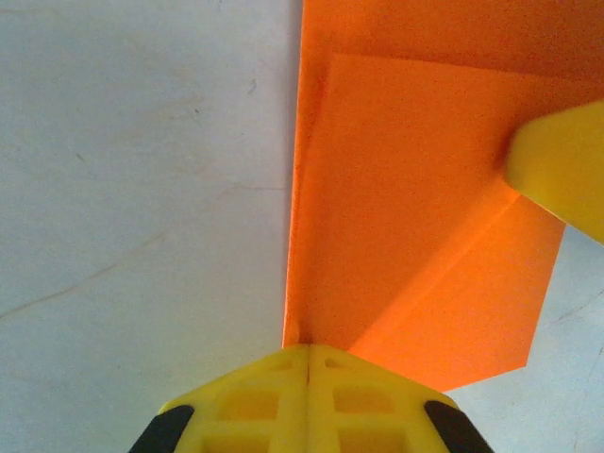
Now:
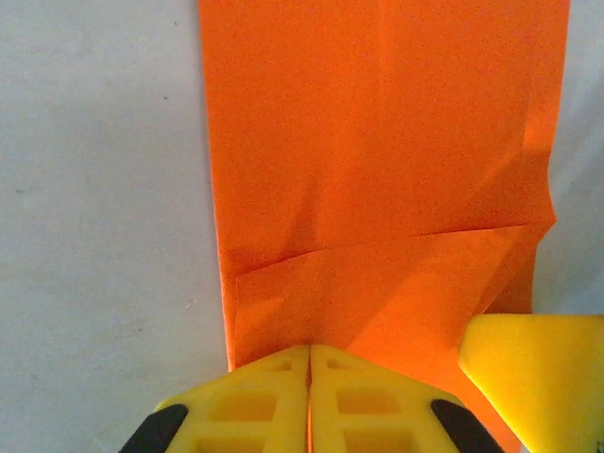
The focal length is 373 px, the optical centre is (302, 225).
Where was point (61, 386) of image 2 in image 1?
[112, 172]
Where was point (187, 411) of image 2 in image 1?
on the gripper
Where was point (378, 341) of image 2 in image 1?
[445, 164]
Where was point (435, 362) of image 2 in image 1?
[496, 198]
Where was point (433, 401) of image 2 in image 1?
on the gripper
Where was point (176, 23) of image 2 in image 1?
out of view
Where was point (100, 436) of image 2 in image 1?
[157, 241]
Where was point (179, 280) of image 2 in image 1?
[243, 52]
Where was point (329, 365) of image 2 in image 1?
on the gripper
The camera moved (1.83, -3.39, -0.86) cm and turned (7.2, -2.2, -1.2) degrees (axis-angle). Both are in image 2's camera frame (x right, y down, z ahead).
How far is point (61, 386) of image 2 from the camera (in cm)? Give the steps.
Match in image 1: (112, 172)
Lens distortion: small
Without the rotation = (112, 172) rotated by (-7.2, 2.2, 1.2) degrees = (132, 216)
Disparity in y = 216 - 386 = -170 px
Pixels from centre = 216 - 225 = -9 px
Depth = (focal length × move down - pixels from centre × move ahead) / disparity = (373 × (-3.39) - (-9) × (-0.86)) / (-170) = (-1264.47 - 7.74) / (-170) = -1272.21 / (-170) = 7.5 cm
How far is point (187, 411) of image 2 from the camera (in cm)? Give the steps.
Match in image 1: it moves with the camera, so can't triangulate
Depth by eye ≈ 6.1 cm
